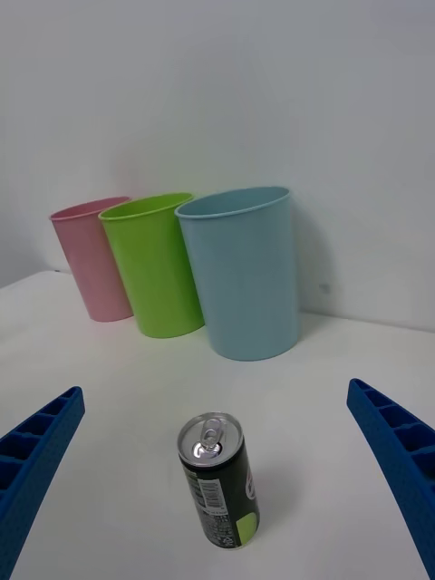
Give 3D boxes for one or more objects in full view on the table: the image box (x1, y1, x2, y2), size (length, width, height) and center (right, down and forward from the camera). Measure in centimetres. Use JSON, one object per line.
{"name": "black beverage can", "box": [178, 412, 259, 548], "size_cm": [5.0, 4.9, 10.1], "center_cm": [0.3, 16.1, 29.3]}

